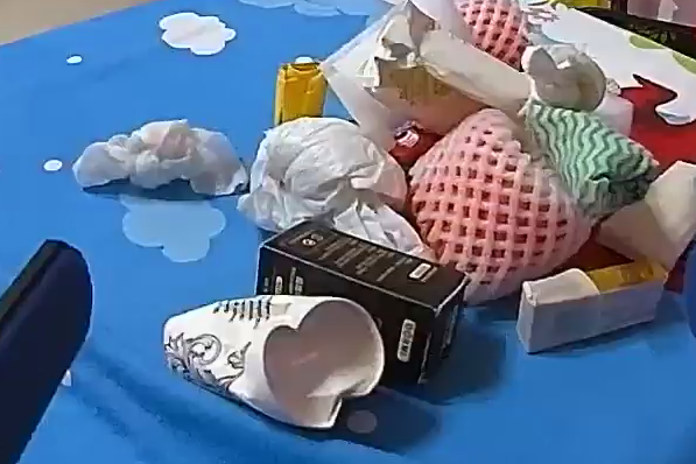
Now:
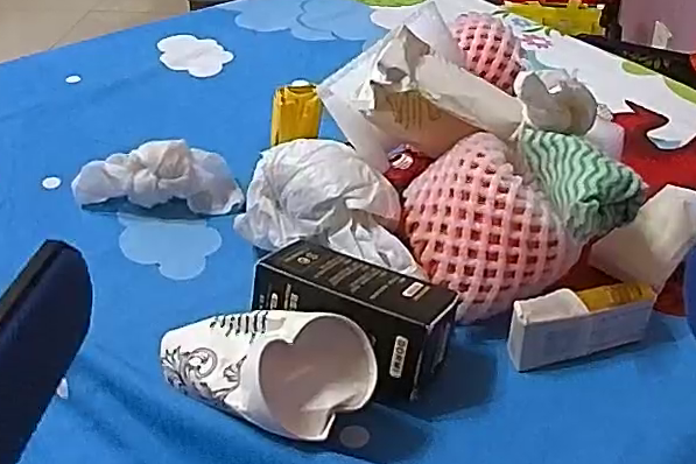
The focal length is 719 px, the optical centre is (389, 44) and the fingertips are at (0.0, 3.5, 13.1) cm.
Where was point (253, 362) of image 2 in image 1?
[258, 348]
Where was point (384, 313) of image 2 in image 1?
[391, 295]
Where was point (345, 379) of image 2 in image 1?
[352, 364]
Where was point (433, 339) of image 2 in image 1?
[441, 322]
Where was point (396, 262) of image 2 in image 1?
[403, 243]
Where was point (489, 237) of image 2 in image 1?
[496, 216]
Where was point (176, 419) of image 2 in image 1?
[181, 406]
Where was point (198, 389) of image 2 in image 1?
[202, 377]
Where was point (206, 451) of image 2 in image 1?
[212, 439]
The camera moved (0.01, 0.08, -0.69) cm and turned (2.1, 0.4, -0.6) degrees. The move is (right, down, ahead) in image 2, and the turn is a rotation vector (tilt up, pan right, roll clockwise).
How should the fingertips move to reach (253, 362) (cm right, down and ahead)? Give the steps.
In image 1: (258, 348)
Lens distortion: too large to triangulate
Depth by eye ≈ 23.4 cm
Right of the camera ≈ -4.8 cm
Down from the camera ≈ 11.3 cm
Offset = (right, down, depth) - fingertips = (-4.8, 11.3, 23.4) - (0.0, 3.5, 13.1) = (-4.8, 7.8, 10.3) cm
Between the fingers? no
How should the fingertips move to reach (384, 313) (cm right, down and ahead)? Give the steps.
In image 1: (391, 295)
Lens distortion: too large to triangulate
Depth by eye ≈ 27.9 cm
Right of the camera ≈ -0.2 cm
Down from the camera ≈ 11.0 cm
Offset = (right, down, depth) - fingertips = (-0.2, 11.0, 27.9) - (0.0, 3.5, 13.1) = (-0.2, 7.5, 14.8) cm
Between the fingers? no
